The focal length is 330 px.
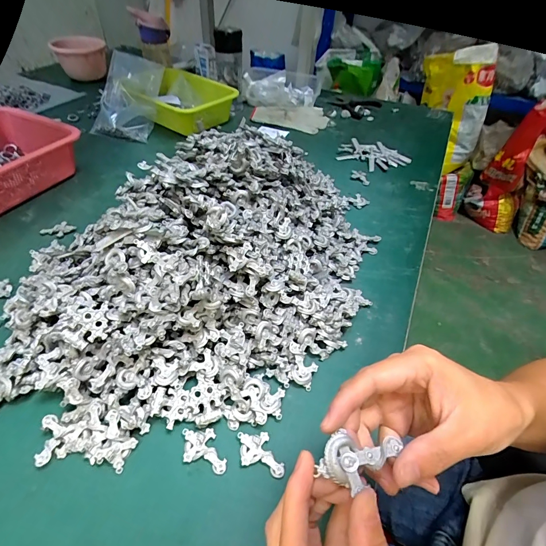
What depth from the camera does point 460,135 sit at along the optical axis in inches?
63.69

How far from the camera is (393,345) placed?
0.399 metres

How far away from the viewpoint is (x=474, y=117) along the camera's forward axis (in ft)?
5.232

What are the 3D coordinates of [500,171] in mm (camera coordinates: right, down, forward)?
(1186, -528, 1706)

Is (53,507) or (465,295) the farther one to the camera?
(465,295)

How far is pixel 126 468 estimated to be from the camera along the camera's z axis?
0.957ft

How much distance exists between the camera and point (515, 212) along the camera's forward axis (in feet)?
5.896

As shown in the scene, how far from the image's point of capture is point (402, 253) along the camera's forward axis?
0.514 metres

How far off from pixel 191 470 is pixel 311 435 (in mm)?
114

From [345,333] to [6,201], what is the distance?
1.944 feet

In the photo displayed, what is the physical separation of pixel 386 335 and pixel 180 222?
0.927 ft

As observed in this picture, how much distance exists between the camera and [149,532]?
0.861 feet

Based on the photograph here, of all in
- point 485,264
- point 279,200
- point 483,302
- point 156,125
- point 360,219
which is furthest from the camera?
point 485,264

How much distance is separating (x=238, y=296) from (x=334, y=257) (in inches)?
7.18

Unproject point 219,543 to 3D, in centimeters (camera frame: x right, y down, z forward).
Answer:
(-4.3, 21.5, 26.0)

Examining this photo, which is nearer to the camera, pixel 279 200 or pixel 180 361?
pixel 180 361

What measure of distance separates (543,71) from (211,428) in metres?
2.305

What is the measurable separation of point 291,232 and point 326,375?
6.88 inches

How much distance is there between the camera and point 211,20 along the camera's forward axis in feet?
3.351

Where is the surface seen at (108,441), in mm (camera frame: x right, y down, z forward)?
(-148, 152, 295)

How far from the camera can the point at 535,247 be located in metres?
1.766

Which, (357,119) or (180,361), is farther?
(357,119)

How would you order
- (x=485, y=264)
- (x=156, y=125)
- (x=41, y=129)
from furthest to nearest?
(x=485, y=264), (x=156, y=125), (x=41, y=129)
